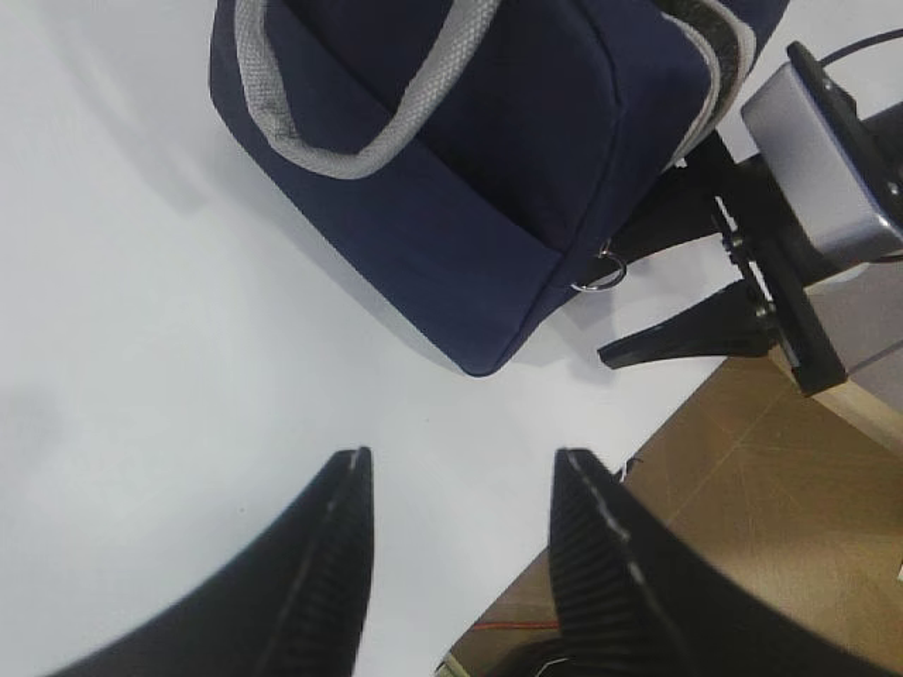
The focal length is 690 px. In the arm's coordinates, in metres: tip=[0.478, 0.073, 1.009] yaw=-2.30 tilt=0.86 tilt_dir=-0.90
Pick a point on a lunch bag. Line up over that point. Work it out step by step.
Lunch bag: pixel (467, 154)
Going straight down, the gripper lands at: (359, 614)
Error right in the picture ≈ 0.018 m
Error up in the picture ≈ 0.151 m
Picture right, in the arm's axes = (cos(yaw), sin(yaw)) = (cos(-2.30), sin(-2.30)) = (-0.666, -0.746)
Picture up, in the arm's axes = (-sin(yaw), cos(yaw)) = (0.746, -0.666)
Move = error right × picture right + error up × picture up = 0.018 × (-0.666, -0.746) + 0.151 × (0.746, -0.666) = (0.101, -0.114) m
Goal = tip + move = (0.478, 0.073) + (0.101, -0.114) = (0.579, -0.041) m
Length of the move = √(0.101² + (-0.114)²) = 0.152 m
Lined up already (within 0.02 m)? 0.152 ≥ 0.02, so no
